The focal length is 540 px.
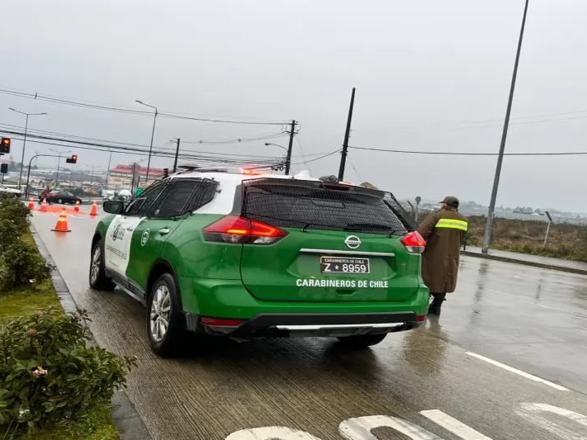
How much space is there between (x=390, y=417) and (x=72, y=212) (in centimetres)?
2775

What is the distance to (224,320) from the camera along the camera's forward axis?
4.00 meters

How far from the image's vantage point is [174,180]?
5739 millimetres

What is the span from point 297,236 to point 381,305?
0.96 meters

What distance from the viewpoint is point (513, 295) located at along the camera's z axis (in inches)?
422

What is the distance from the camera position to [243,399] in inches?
155

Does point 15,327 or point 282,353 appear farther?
point 282,353

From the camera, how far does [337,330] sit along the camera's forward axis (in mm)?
4226

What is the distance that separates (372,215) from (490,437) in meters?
1.94

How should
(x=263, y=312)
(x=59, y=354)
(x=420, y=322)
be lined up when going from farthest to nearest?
(x=420, y=322) → (x=263, y=312) → (x=59, y=354)

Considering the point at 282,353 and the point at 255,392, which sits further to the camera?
the point at 282,353

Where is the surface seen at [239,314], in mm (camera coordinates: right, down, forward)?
(-391, 696, 3981)

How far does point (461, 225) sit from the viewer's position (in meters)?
7.45

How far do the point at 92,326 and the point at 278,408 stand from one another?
2708mm

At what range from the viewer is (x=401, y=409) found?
393 cm

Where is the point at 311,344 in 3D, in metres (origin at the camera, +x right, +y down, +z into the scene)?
(0.19, 1.30, 5.60)

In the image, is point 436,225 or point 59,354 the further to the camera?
point 436,225

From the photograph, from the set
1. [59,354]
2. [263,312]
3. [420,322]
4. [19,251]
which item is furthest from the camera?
[19,251]

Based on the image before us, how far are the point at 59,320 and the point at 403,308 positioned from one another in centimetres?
264

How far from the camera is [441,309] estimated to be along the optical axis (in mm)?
8250

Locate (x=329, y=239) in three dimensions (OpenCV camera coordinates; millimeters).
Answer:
(285, 155, 4210)

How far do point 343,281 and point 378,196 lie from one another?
0.96 m

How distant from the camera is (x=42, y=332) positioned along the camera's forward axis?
3.23 m
